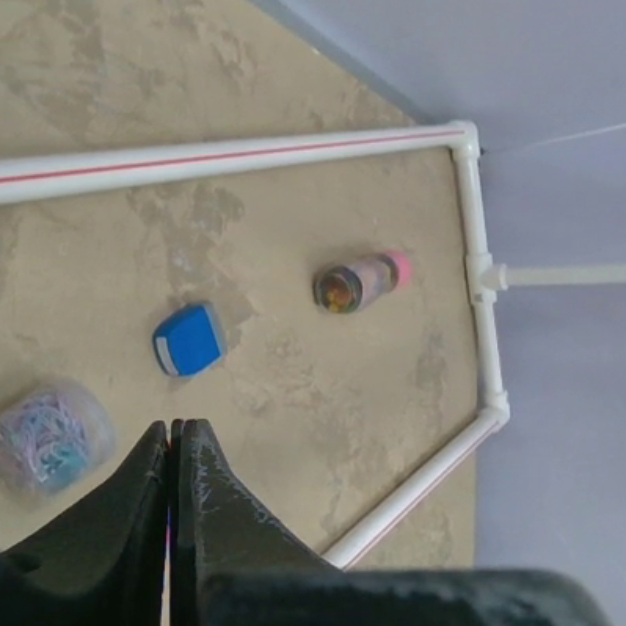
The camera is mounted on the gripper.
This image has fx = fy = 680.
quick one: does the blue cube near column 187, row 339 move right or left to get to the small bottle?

Right

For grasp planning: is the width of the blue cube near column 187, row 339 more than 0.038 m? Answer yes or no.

Yes

